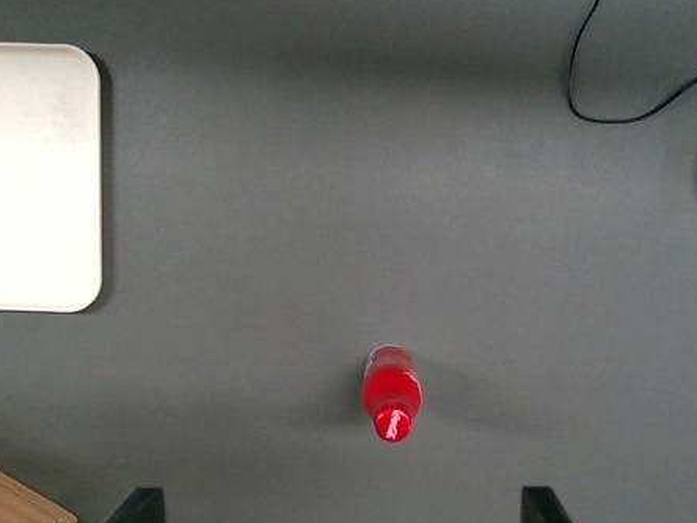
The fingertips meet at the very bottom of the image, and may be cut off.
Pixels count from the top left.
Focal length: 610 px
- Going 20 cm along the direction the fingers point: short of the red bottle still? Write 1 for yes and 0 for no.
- 1
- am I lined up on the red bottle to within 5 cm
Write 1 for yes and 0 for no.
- 0
